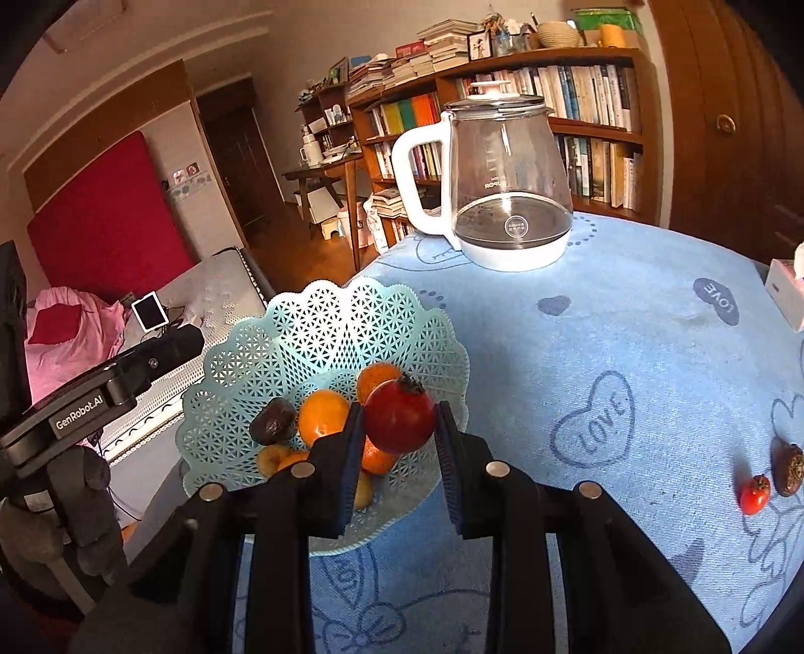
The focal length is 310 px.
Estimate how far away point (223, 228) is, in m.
3.12
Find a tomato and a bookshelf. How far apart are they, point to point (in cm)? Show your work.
Tomato: pixel (400, 412), depth ≈ 11.1 cm
Bookshelf: pixel (442, 85), depth ≈ 95.9 cm
Difference in the image plane ≈ 104.3 cm
Depth difference = 95.9 - 11.1 = 84.8 cm
Straight-line distance = √(difference in the image plane² + depth difference²) = √(104.3² + 84.8²) = 134.4 cm
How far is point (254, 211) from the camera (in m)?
4.58
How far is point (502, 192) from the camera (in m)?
0.28
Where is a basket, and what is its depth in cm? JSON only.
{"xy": [316, 337], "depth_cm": 27.0}
